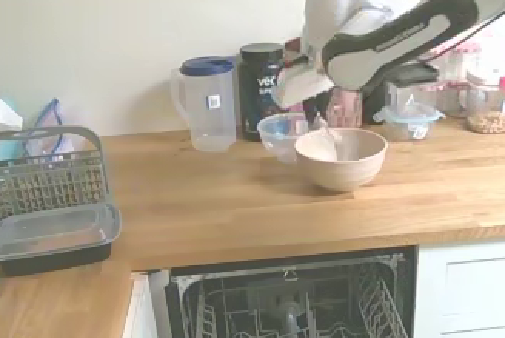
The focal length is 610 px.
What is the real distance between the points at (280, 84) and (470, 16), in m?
0.360
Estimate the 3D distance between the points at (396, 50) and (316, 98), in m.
0.301
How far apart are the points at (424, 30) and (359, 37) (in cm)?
10.0
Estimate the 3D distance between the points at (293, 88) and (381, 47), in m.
0.235
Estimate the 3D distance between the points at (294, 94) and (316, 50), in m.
0.098
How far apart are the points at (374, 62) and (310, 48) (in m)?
0.173
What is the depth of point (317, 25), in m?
0.973
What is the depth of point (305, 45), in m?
1.024
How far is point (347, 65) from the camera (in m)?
0.890
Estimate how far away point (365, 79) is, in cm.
89.4
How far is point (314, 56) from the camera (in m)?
1.023
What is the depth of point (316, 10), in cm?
95.5
